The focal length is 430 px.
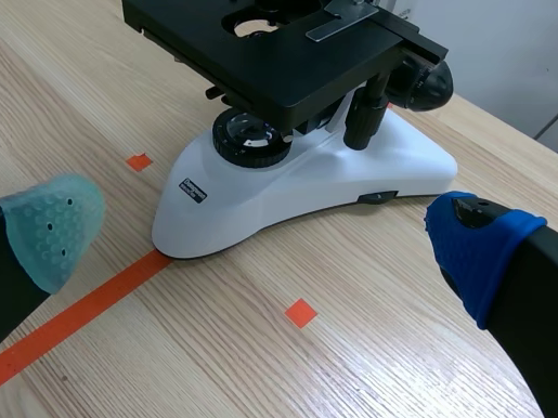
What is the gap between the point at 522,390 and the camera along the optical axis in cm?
32.6

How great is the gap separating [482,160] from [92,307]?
43.8cm

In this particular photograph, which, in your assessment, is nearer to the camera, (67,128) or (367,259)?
(367,259)

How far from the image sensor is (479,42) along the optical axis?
1232 millimetres

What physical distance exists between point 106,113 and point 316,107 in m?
0.310

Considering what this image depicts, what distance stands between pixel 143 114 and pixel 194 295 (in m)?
0.223

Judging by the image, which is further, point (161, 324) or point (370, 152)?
point (370, 152)

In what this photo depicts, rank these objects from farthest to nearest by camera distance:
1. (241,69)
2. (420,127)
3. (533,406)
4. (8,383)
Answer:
(420,127), (533,406), (8,383), (241,69)

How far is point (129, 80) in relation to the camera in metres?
0.494

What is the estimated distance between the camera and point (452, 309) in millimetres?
362

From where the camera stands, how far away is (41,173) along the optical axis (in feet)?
1.301

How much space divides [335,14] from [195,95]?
25.6 centimetres

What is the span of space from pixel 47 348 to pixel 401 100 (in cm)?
32.8

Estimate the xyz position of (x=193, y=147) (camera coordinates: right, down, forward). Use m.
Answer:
(-0.071, -0.051, 0.354)

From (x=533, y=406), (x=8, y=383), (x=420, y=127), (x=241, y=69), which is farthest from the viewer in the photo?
(x=420, y=127)

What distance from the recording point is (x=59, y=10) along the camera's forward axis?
0.567 metres

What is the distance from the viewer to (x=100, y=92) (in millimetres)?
475

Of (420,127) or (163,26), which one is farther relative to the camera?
(420,127)

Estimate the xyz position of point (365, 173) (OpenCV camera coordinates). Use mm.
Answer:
(79, -32, 383)

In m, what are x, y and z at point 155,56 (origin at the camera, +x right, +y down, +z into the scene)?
(-0.154, -0.191, 0.529)

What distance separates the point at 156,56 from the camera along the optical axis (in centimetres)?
53.0

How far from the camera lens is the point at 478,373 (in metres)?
0.331

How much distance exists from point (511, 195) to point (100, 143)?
1.458ft
